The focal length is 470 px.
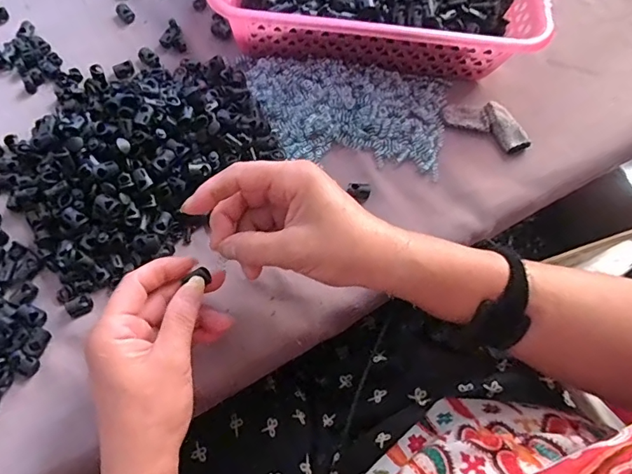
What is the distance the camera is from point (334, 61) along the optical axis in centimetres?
45.2

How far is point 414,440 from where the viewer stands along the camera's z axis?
35.6cm

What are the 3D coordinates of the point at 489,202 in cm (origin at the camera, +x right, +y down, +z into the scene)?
(15.2, -3.2, 44.3)

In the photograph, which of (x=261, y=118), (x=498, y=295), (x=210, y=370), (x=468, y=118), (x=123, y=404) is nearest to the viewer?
(x=123, y=404)

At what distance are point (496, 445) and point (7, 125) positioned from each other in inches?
18.40

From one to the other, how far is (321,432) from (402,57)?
1.183 ft

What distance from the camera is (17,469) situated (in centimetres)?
30.0

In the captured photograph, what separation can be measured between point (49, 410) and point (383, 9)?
422mm

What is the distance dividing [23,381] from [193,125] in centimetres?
23.4

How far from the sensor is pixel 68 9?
47.7cm

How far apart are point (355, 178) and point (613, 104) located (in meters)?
0.300

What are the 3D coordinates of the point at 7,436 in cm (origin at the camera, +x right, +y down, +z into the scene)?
(-21.1, 13.5, 30.7)

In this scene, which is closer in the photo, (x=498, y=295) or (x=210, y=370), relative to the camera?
(x=498, y=295)

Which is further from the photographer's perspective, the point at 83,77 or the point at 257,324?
the point at 83,77

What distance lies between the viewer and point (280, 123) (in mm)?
434

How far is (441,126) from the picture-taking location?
465 millimetres

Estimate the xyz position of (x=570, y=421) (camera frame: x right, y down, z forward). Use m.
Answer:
(0.171, 0.125, 0.347)

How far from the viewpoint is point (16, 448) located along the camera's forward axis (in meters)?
0.305

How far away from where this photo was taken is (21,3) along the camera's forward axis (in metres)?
0.472

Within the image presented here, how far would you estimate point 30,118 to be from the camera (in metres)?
0.411

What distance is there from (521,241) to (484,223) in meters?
0.633

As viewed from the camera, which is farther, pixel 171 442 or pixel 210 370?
pixel 210 370

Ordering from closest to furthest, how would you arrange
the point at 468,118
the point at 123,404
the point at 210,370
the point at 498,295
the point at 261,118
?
1. the point at 123,404
2. the point at 498,295
3. the point at 210,370
4. the point at 261,118
5. the point at 468,118
